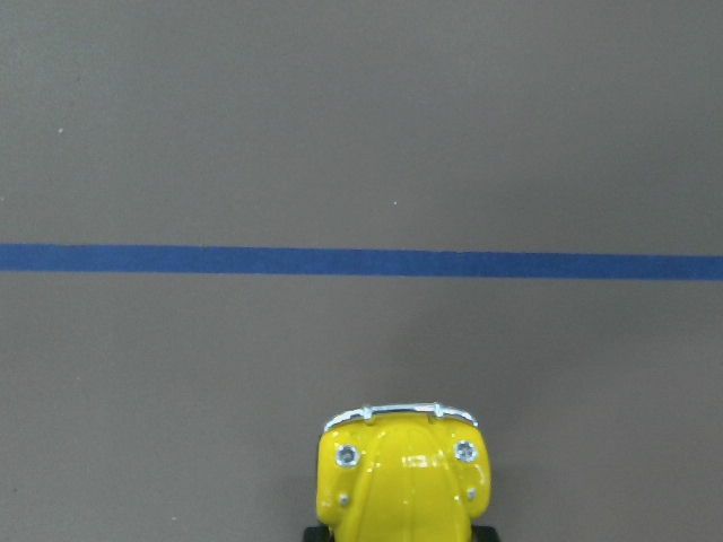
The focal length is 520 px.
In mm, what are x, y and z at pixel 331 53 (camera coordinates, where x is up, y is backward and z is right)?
(87, -207, -12)

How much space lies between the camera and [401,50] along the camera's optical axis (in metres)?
0.210

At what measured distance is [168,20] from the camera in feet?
0.663

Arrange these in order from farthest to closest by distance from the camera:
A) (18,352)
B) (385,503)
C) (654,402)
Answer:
(654,402) → (18,352) → (385,503)

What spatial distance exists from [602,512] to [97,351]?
199mm

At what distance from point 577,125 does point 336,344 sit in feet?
0.435

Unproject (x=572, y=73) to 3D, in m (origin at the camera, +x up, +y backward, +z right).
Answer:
(0.082, -0.216, 0.087)

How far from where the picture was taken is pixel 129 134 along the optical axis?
0.197 meters

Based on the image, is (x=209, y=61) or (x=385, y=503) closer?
(x=385, y=503)

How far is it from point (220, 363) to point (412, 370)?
7.2cm

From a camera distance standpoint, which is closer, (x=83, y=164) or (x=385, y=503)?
(x=385, y=503)

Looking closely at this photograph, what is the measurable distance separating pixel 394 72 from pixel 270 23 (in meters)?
0.052

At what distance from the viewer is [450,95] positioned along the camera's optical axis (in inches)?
8.28

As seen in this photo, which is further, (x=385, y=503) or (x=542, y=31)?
(x=542, y=31)

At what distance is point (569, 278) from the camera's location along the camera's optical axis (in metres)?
0.208

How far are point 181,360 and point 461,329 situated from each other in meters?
0.105

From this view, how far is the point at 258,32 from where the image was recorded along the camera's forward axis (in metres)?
0.205

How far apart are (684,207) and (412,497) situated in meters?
0.168

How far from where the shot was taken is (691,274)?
21.4cm

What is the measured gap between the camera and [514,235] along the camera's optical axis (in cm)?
20.8

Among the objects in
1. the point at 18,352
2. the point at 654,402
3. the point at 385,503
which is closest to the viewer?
the point at 385,503

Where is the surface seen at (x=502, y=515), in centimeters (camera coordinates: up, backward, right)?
(-9.1, -19.7, 5.3)

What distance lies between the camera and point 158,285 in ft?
0.633
